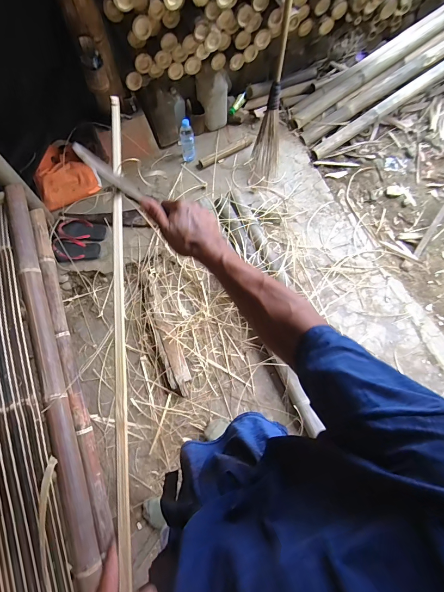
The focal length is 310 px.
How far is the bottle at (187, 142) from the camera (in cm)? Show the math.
Opposite edges: (185, 117), (188, 162)
Real size ≈ 22.3 cm
Apparent size = √((188 - 185)² + (162 - 117)²) = 45 px
Depth = focal length × real size / apparent size = 310 × 22.3 / 45 = 153.6 cm
